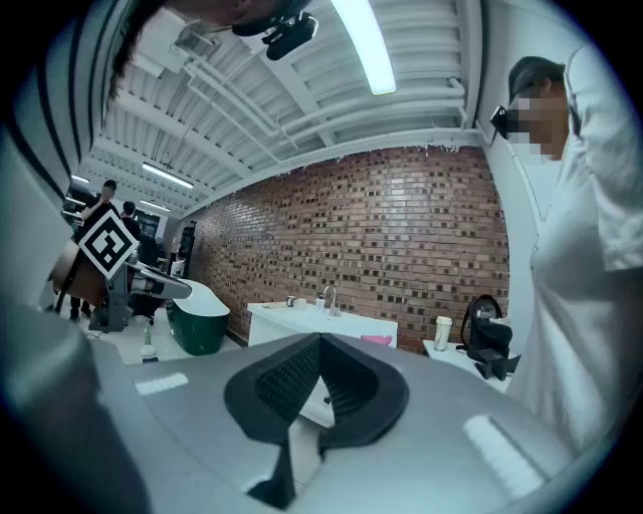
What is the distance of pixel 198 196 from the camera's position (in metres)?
3.576

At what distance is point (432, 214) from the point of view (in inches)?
41.70

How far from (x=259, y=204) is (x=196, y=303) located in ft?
5.185

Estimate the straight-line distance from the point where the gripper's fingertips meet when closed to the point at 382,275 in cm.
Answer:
116.0

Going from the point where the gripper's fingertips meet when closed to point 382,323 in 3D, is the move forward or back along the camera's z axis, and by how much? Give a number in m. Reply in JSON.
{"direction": "forward", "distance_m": 0.934}

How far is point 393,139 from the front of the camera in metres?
1.247

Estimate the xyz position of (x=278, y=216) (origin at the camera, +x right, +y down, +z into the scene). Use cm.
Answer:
(-55.2, -50.8, 181.0)

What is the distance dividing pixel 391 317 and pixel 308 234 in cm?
108.6

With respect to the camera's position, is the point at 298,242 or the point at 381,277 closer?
the point at 381,277

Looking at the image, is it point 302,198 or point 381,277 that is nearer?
point 381,277

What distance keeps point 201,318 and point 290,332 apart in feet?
3.555

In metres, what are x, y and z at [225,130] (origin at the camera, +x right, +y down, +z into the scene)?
(-1.449, -1.892, 1.620)

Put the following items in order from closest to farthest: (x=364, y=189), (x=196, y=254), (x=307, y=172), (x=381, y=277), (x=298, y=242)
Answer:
(x=381, y=277)
(x=364, y=189)
(x=298, y=242)
(x=307, y=172)
(x=196, y=254)

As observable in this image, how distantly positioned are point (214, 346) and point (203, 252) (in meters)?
2.151

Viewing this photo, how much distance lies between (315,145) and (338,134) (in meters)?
0.345

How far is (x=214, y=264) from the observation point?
235.1 cm

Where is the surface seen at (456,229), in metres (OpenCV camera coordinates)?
(1.049, -0.218, 0.956)

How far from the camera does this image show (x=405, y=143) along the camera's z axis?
1247mm

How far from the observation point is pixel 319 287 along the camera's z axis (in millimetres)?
1375

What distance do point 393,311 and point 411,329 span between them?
19.6 cm

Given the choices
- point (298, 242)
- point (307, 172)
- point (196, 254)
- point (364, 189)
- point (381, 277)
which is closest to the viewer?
point (381, 277)

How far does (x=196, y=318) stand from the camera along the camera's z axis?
119.6cm

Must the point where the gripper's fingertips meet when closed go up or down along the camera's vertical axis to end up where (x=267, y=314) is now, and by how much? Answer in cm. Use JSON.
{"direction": "down", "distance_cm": 33.7}

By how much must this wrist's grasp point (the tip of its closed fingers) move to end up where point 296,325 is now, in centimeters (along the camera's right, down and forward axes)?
(-14.6, 34.8, 72.6)

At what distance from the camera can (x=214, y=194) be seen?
3.081 meters

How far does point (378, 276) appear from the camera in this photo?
117.1 cm

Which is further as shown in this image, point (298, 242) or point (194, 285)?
point (194, 285)
